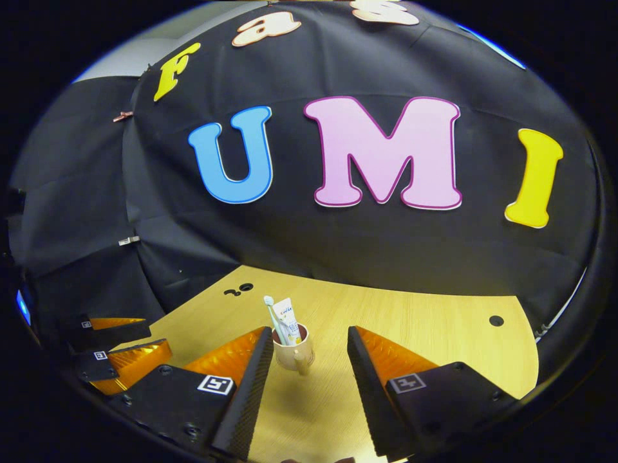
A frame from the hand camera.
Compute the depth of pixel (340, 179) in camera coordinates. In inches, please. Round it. 19in
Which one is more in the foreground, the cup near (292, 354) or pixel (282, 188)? the cup near (292, 354)
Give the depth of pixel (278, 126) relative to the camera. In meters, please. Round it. 0.45m
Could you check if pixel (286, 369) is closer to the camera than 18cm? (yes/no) no
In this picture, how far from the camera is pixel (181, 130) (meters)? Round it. 0.52m
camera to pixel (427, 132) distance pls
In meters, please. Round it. 0.35m
